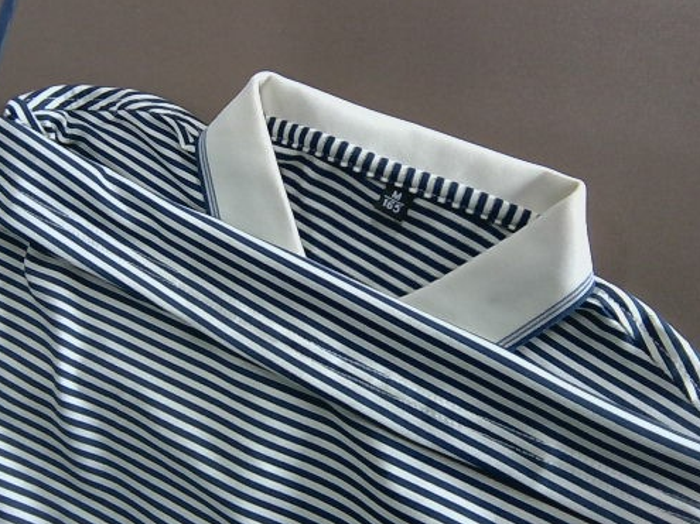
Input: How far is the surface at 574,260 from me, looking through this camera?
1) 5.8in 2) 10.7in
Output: 2)
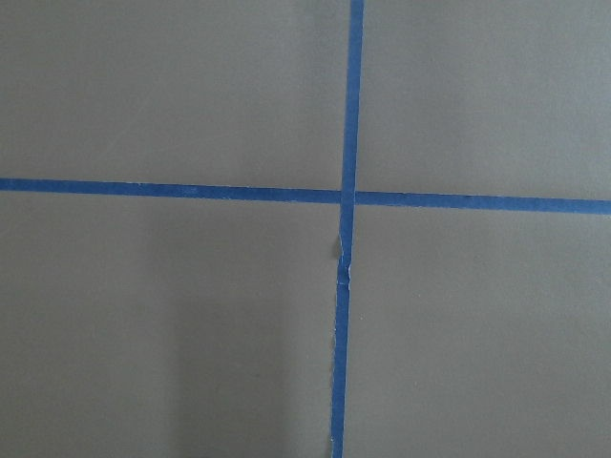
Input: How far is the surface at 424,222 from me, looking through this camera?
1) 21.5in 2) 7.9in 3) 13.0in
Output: 3)
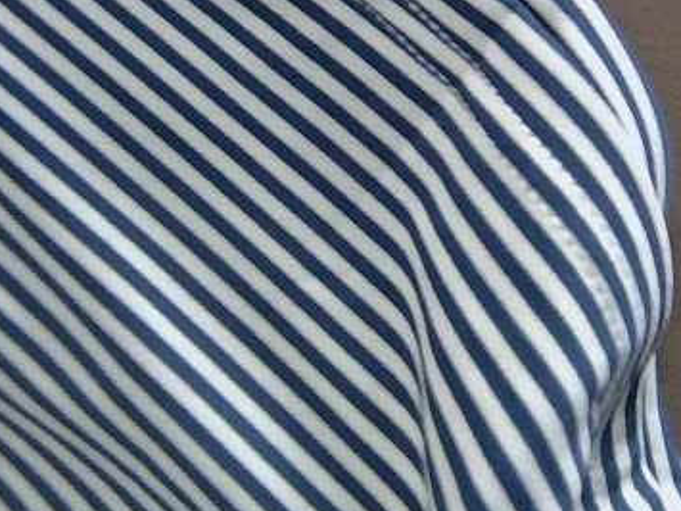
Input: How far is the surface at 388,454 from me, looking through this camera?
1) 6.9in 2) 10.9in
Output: 1)
